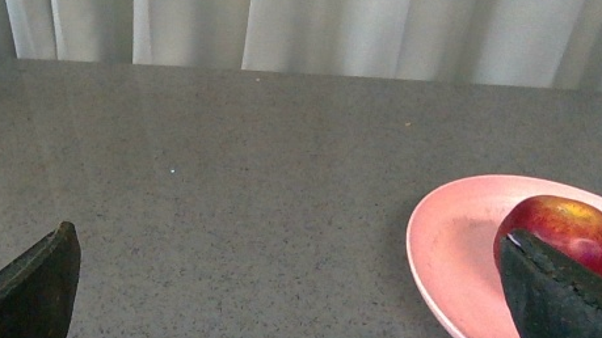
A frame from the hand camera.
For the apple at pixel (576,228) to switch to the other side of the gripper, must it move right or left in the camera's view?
left
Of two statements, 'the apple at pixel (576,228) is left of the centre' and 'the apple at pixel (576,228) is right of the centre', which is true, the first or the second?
the second
